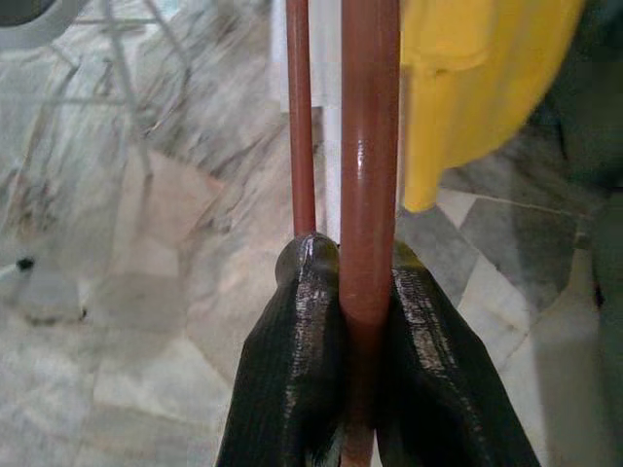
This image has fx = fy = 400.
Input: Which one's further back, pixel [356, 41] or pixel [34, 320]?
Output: Of pixel [356, 41] and pixel [34, 320], the one farther from the camera is pixel [34, 320].
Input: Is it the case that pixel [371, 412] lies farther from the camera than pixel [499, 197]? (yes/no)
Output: No.
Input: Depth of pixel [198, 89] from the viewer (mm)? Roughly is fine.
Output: The depth of pixel [198, 89] is 1186 millimeters.
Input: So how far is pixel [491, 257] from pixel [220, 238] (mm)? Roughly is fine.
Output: The distance separating pixel [491, 257] and pixel [220, 238] is roughly 613 millimeters.
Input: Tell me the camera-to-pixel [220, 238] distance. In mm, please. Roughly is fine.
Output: Pixel [220, 238] has a depth from the camera of 931 millimeters.
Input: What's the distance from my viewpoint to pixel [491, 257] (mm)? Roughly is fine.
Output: In camera coordinates, pixel [491, 257] has a depth of 865 millimeters.
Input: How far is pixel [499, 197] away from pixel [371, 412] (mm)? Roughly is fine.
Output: A string stretched from pixel [499, 197] to pixel [371, 412] would measure 967 millimeters.
